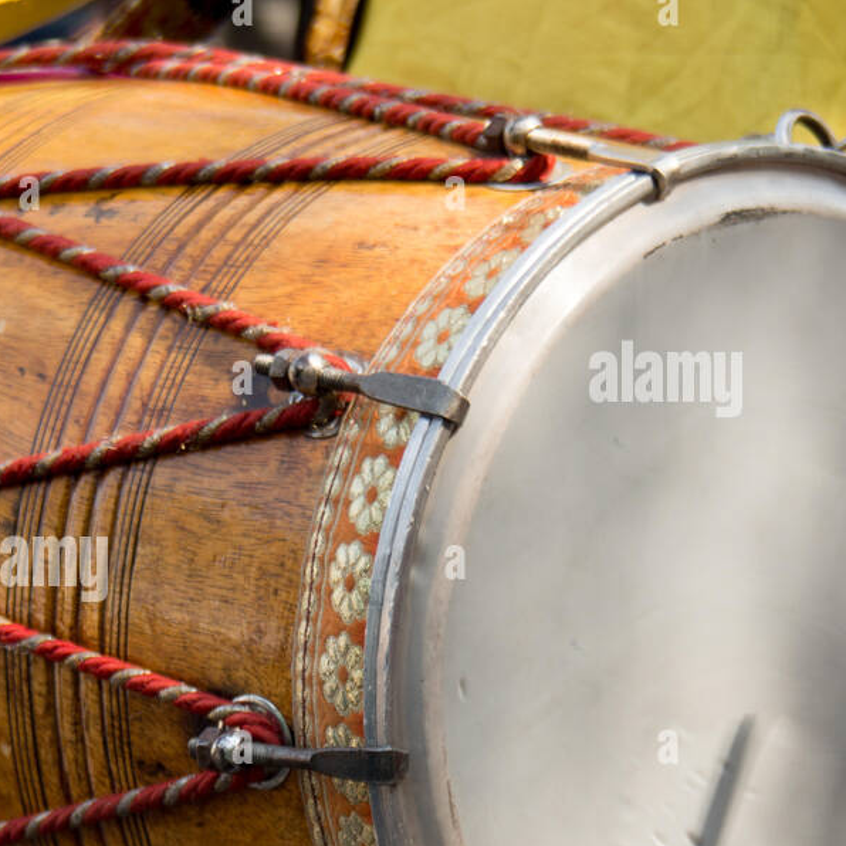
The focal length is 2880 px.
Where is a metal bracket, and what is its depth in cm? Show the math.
Location: (364, 383)
Edges: (254, 361), (466, 406)
Span in the image = √((466 - 254)² + (406 - 361)²) = 217 px
Actual span ≈ 7.1 cm
Depth = focal length × actual span / span in the image = 2880 × 7.1 / 217 = 94.2 cm
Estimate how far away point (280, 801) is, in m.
0.975
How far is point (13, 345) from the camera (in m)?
1.047
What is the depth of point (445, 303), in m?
0.957
